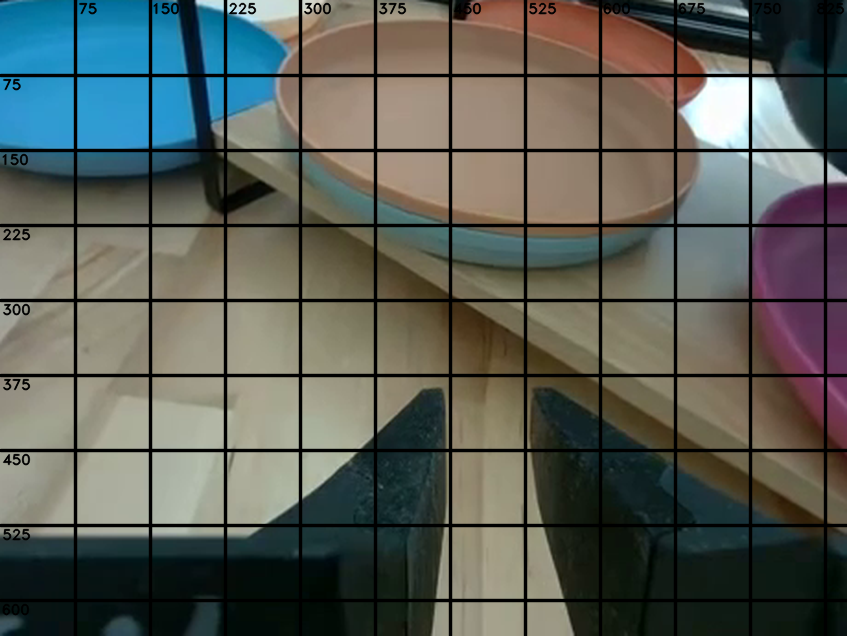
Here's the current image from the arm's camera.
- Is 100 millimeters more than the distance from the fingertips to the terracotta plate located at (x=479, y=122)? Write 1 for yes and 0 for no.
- 0
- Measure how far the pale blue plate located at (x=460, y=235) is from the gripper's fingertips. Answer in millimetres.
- 108 millimeters
